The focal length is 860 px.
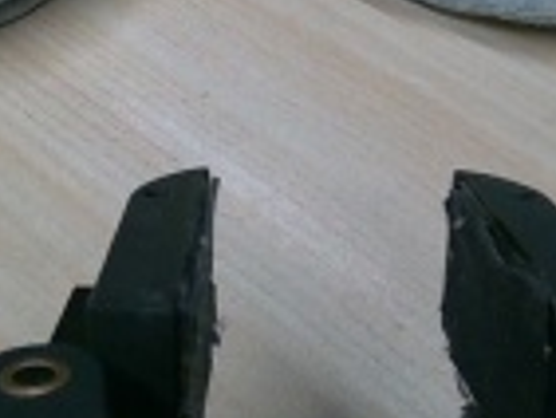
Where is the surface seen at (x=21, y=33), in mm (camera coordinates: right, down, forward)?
(-49, -33, 160)

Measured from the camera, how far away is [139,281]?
0.246 feet

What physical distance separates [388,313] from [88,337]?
0.071 metres

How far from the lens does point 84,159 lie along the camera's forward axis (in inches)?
5.78

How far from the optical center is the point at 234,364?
13.0 cm

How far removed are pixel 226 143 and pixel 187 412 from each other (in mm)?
79

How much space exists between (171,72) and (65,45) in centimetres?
2.1

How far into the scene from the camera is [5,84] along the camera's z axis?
0.504 ft

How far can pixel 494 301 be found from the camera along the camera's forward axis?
85 millimetres

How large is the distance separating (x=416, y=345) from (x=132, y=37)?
0.253 feet

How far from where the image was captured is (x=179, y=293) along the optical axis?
7.4 centimetres

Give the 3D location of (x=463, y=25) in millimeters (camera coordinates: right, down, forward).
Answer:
(35, -35, 165)

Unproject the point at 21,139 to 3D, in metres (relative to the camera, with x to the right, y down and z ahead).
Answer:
(-0.045, -0.012, 0.148)

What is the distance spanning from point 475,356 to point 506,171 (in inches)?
2.53

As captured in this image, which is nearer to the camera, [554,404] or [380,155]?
[554,404]

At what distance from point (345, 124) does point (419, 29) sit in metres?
0.027

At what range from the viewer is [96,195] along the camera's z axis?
0.143 m

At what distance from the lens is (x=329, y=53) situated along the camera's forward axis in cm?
16.0

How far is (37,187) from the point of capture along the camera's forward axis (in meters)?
0.144
